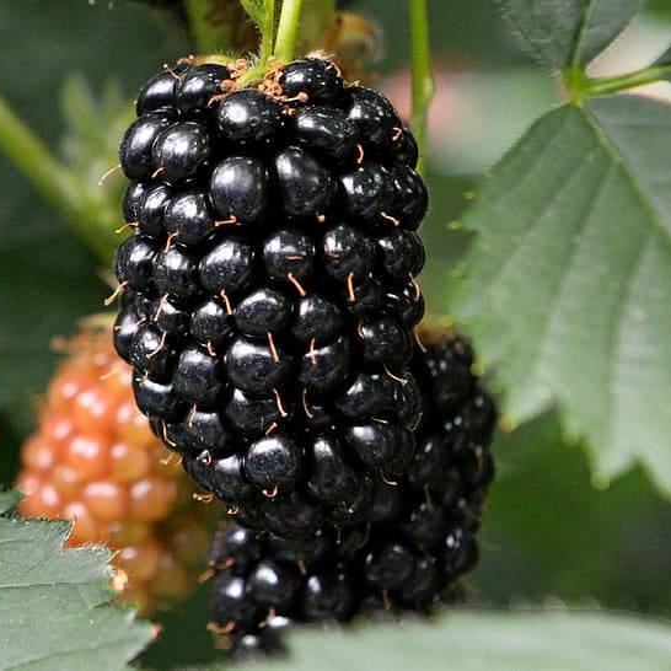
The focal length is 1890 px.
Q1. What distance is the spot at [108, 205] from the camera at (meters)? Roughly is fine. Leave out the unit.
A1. 0.17

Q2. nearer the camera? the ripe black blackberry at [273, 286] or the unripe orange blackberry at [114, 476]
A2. ripe black blackberry

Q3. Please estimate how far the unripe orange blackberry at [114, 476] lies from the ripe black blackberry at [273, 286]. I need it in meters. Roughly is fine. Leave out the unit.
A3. 0.04

